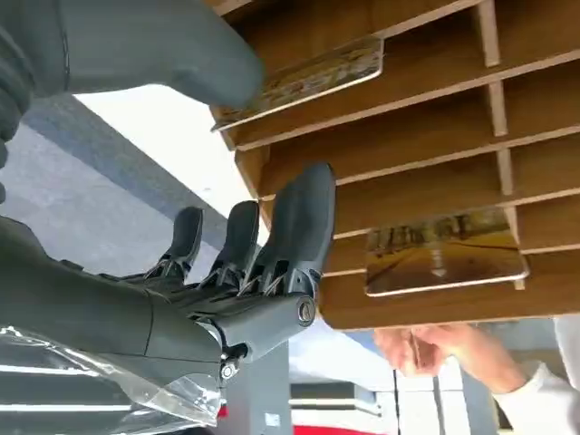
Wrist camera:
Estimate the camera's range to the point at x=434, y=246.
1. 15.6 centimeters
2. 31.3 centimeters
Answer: 1.
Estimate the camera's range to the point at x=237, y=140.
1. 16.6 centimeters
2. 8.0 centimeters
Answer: 1.
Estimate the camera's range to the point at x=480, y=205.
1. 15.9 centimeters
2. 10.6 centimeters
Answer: 1.
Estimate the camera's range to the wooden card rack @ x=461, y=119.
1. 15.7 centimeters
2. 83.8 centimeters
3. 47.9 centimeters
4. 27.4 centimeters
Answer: 1.
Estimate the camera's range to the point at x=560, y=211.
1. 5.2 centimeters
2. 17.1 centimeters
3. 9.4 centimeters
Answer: 2.
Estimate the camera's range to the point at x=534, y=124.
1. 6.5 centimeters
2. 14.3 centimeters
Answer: 2.
